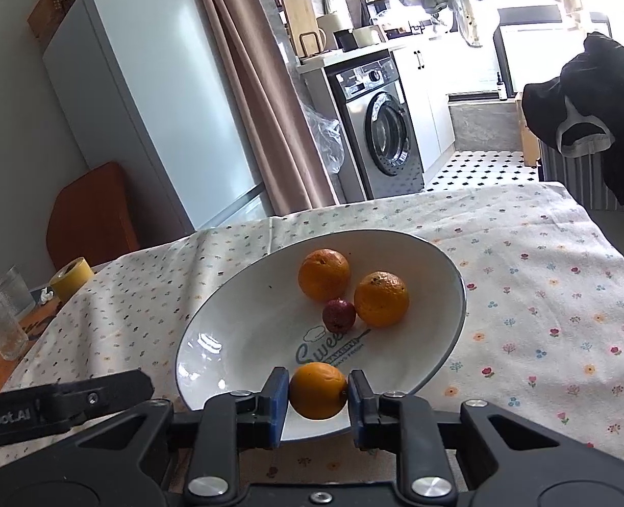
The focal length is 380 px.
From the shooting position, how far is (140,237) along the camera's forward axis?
4.128 ft

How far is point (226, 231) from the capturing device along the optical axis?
53.1 centimetres

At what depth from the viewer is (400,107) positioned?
75.89 inches

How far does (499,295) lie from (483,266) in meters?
0.039

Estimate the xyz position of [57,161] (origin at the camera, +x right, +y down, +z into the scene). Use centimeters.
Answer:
(-96.4, -37.0, 118.1)

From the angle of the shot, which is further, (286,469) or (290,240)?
(290,240)

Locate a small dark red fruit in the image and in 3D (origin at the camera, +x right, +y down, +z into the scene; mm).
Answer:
(339, 314), at (20, 43, 268)

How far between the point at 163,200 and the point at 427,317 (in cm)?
100.6

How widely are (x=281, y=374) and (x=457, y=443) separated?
0.203 feet

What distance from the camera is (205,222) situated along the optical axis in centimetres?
111.8

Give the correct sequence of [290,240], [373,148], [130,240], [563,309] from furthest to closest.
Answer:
[373,148]
[130,240]
[290,240]
[563,309]

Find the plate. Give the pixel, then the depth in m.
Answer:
(228,343), 0.290 m

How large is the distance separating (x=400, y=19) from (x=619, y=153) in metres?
2.069

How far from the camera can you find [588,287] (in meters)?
0.226

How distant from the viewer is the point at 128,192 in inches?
45.65

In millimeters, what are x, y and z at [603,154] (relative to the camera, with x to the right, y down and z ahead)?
(795, -294, 793)

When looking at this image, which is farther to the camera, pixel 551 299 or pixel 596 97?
pixel 596 97

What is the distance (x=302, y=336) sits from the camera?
0.935 ft

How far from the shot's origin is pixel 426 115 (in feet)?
7.178
